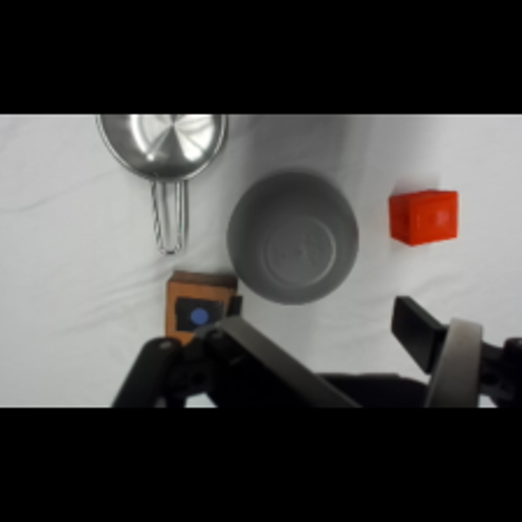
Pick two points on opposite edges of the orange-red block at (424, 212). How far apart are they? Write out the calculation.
Real span ≈ 6.3 cm
Edge pixels: (424, 192), (424, 243)
Span in the image = 243 - 192 = 51 px
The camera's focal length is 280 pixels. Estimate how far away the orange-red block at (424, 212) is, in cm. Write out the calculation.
Distance = focal length × real span / span in the image = 280 × 6.3 / 51 = 34.6 cm
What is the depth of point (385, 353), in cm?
44.7
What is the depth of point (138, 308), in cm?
40.7
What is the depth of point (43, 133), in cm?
34.3
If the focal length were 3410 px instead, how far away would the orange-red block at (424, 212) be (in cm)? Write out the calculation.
Distance = focal length × real span / span in the image = 3410 × 6.3 / 51 = 421.2 cm
